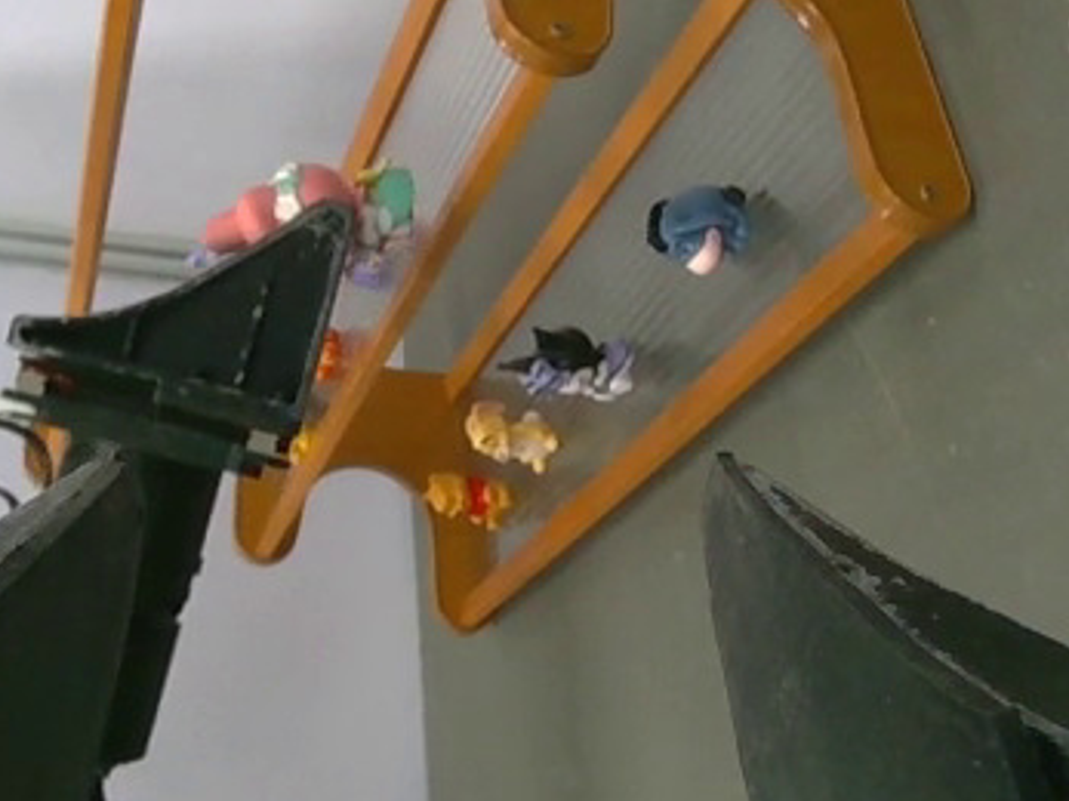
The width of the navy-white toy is 4.4 cm.
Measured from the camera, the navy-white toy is 51.5 cm away.
